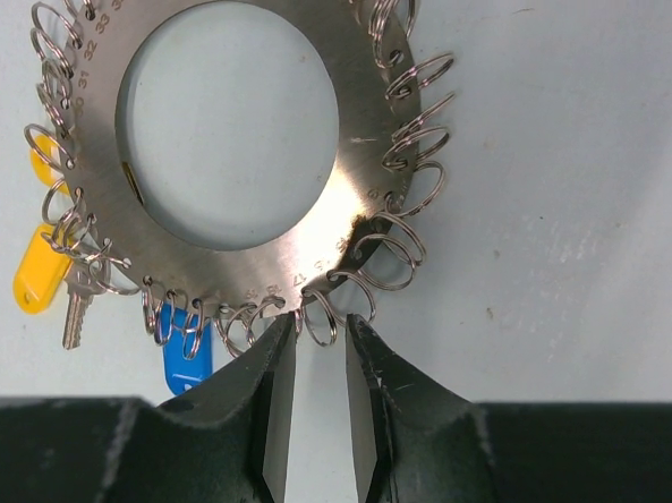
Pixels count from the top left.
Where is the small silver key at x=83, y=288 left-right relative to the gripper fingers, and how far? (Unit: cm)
left 10.7 cm
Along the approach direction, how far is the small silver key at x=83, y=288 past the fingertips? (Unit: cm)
approx. 3.9 cm
